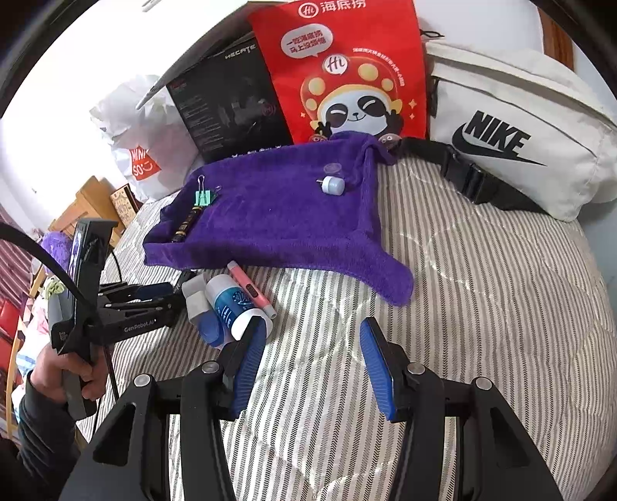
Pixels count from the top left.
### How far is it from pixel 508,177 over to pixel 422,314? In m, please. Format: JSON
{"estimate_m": 0.231}

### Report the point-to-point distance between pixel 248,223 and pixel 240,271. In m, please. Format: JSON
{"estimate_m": 0.089}

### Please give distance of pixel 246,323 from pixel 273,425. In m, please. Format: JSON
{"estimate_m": 0.090}

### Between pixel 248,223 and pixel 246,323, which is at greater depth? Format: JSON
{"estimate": "pixel 248,223"}

